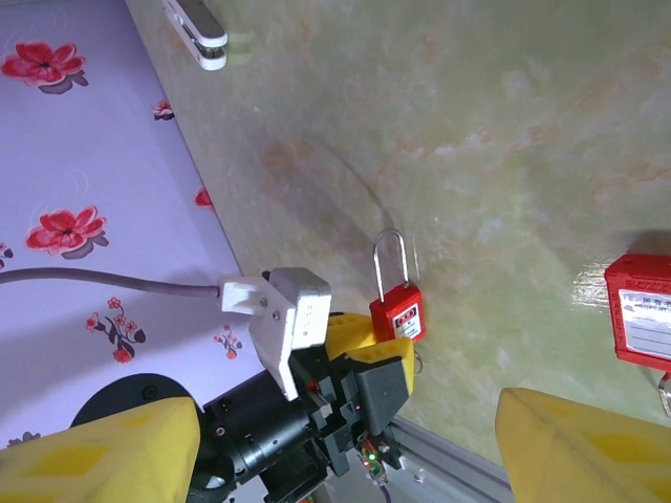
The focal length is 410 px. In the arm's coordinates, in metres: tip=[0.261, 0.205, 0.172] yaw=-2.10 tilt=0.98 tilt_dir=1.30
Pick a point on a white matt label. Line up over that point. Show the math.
White matt label: pixel (409, 322)
Going straight down, the gripper lands at: (661, 199)
Error right in the image ≈ -0.111 m
Error up in the image ≈ -0.154 m
Image right, in the arm's axes = (cos(yaw), sin(yaw)) = (cos(-2.10), sin(-2.10)) = (-0.505, -0.863)
Image up, in the arm's axes = (-sin(yaw), cos(yaw)) = (0.863, -0.505)
Move = error right × image right + error up × image up = -0.111 × (-0.505, -0.863) + (-0.154) × (0.863, -0.505) = (-0.077, 0.174) m
New position = tip + move = (0.261, 0.205) + (-0.077, 0.174) = (0.184, 0.379) m
Distance to move = √((-0.077)² + 0.174²) = 0.190 m
Lined up before moving (within 0.02 m)? 0.190 ≥ 0.02, so no
